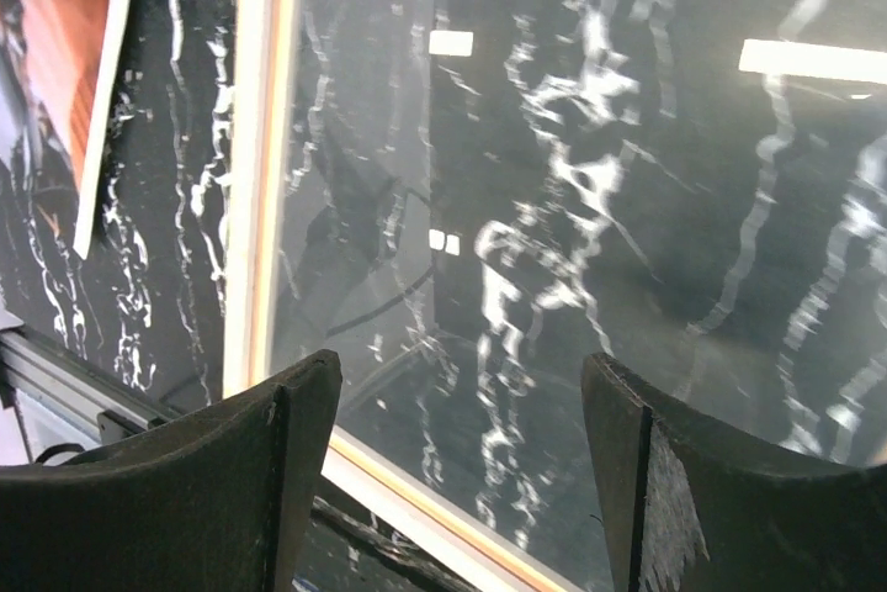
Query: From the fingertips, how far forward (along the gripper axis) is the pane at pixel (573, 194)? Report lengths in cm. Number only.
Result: 8.7
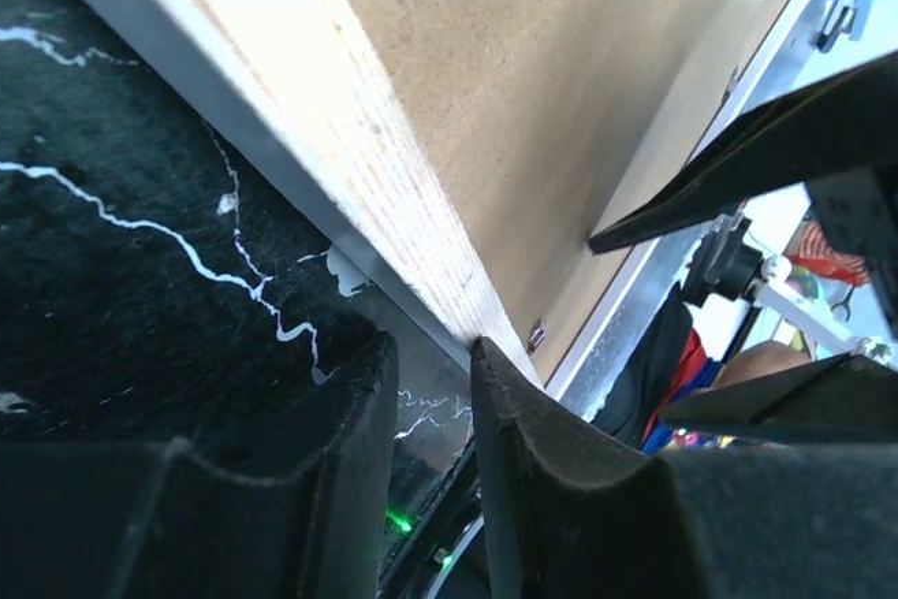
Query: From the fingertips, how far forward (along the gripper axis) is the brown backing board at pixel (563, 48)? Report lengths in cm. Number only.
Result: 5.5
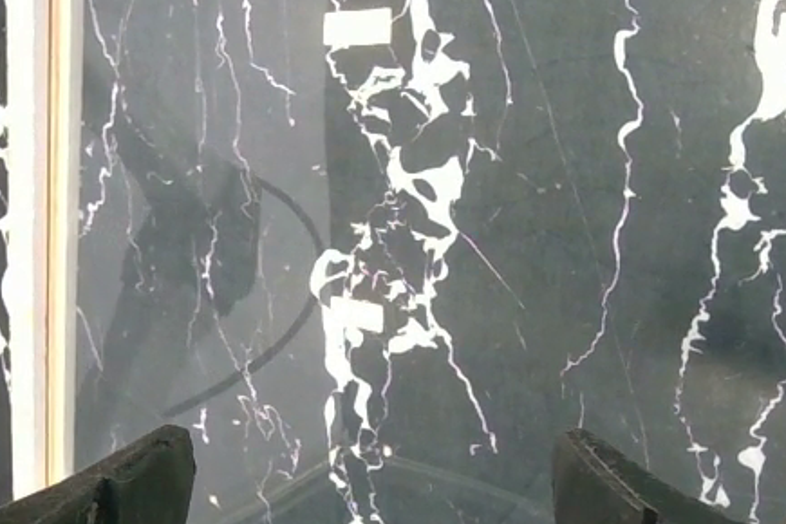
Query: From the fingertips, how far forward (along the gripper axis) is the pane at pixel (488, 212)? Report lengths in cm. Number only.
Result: 10.6
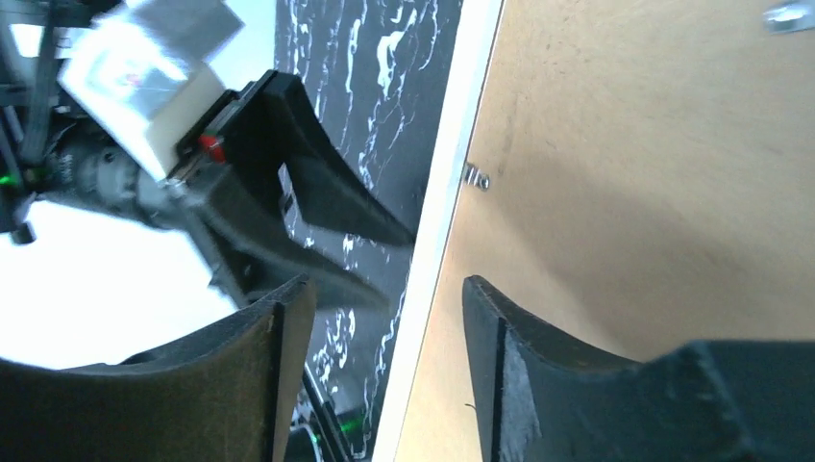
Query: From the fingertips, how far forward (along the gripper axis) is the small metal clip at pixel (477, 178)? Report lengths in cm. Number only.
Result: 6.9
